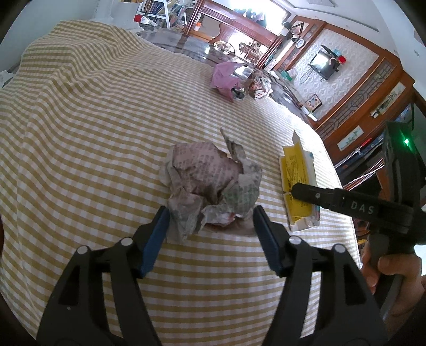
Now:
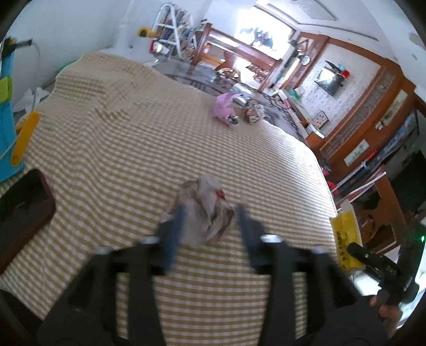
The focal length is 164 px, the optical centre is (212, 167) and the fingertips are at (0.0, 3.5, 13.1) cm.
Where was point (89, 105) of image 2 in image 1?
[49, 78]
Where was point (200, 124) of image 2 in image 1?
[196, 96]
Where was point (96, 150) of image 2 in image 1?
[49, 135]
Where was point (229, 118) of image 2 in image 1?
[232, 91]
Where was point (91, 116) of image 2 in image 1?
[48, 92]
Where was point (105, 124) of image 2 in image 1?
[65, 100]
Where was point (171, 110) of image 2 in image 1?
[158, 79]
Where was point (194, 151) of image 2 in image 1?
[189, 131]
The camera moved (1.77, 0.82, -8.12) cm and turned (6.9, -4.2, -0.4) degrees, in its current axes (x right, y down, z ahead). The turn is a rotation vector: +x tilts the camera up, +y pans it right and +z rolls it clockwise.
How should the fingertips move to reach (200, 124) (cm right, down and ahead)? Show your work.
Match in image 1: (196, 96)
Lens distortion: small
Corrected for the turn = (196, 96) rotated by (-6.9, 4.2, 0.4) degrees = (209, 119)
Shift in x = 209 - 200 = 9 px, too small to triangulate
Depth by eye ≈ 32.9 cm
Right of the camera ≈ -2.3 cm
Down from the camera ≈ -8.9 cm
From the fingertips = (right, down, depth) - fingertips = (-2.3, -8.9, 32.9) - (0.0, 3.5, 13.1) = (-2.3, -12.4, 19.8) cm
Between the fingers? no
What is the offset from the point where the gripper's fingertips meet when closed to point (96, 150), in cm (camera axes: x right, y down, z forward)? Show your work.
Match in image 1: (49, 135)
Lens distortion: too large to triangulate
Depth by eye ≈ 18.6 cm
Right of the camera ≈ -16.1 cm
Down from the camera ≈ -2.4 cm
From the fingertips = (right, down, depth) - fingertips = (-16.1, -2.4, 18.6) - (0.0, 3.5, 13.1) = (-16.1, -5.9, 5.5) cm
Between the fingers? no
